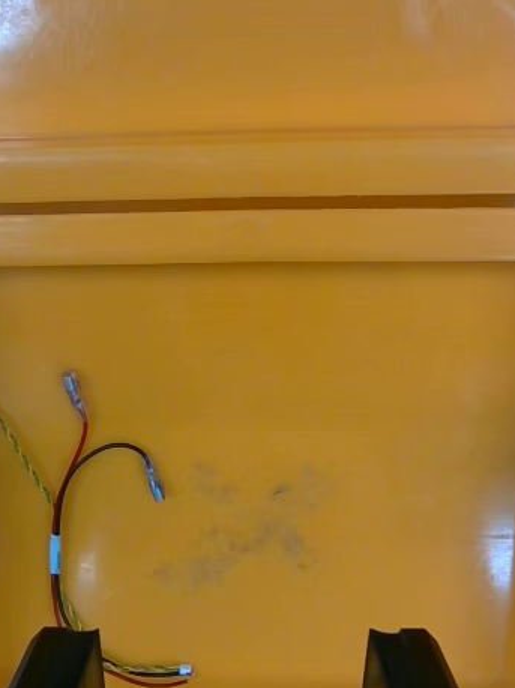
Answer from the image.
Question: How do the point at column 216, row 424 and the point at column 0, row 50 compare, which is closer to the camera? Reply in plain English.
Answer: The point at column 0, row 50 is closer to the camera.

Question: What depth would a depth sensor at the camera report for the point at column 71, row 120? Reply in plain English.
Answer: 8.7 inches from the camera.

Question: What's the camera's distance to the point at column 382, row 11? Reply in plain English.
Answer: 8.2 inches from the camera.

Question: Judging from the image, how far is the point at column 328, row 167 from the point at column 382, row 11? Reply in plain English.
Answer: roughly 3.3 inches

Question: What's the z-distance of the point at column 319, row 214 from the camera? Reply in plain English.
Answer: Roughly 6.6 inches from the viewpoint.

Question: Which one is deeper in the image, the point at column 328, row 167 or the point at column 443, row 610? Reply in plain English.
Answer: The point at column 443, row 610 is further away.

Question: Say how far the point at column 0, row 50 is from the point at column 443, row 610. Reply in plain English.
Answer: It comes to 12.1 inches.

